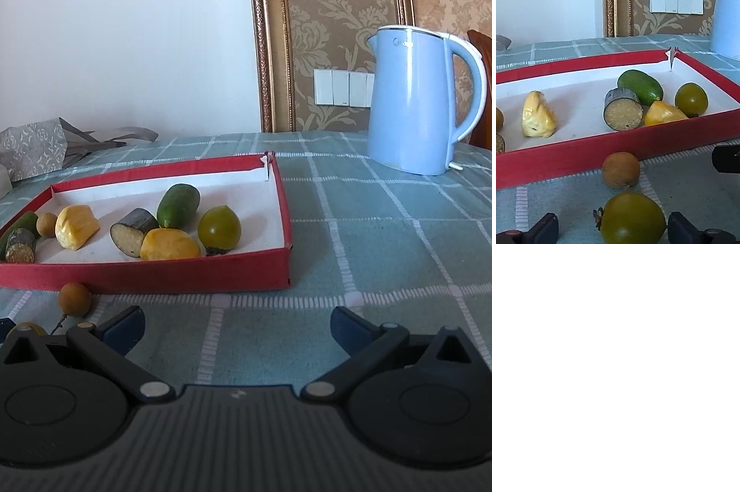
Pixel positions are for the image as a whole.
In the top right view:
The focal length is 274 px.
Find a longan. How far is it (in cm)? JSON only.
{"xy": [621, 170], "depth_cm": 18.6}
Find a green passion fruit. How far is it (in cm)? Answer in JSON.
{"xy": [633, 221], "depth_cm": 13.9}
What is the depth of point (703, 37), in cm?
65.8
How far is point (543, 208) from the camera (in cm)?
18.3
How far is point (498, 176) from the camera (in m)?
0.19
